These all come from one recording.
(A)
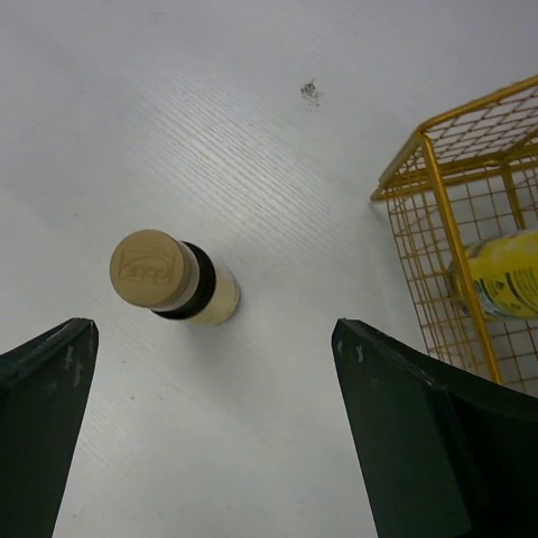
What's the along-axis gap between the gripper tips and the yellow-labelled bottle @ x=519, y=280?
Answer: about 33 mm
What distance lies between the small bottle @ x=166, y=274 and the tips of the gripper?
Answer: about 25 mm
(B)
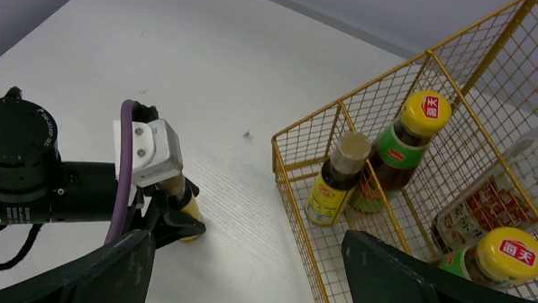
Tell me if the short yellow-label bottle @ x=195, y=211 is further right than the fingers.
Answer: no
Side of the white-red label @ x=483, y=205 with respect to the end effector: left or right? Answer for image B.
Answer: right
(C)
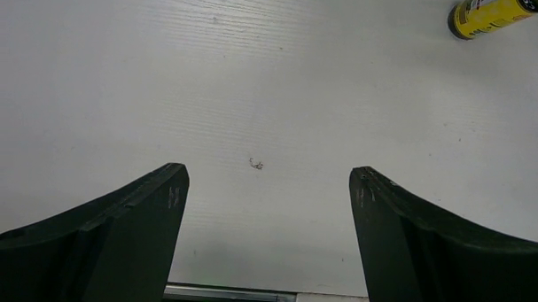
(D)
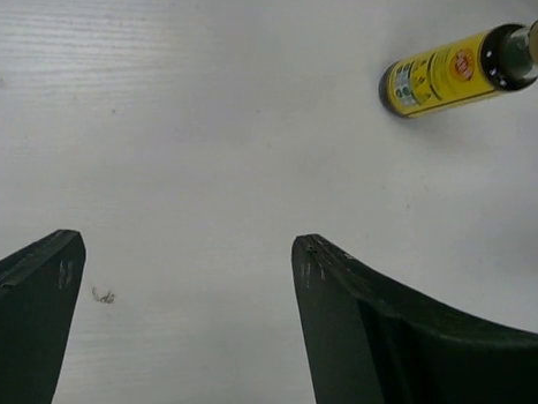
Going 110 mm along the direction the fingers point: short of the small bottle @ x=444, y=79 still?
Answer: yes
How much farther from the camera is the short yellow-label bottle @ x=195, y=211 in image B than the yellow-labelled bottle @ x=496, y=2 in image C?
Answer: 89 mm
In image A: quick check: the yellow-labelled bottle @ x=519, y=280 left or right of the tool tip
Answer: right
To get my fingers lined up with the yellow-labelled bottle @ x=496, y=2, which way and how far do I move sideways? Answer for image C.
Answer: 202 mm right
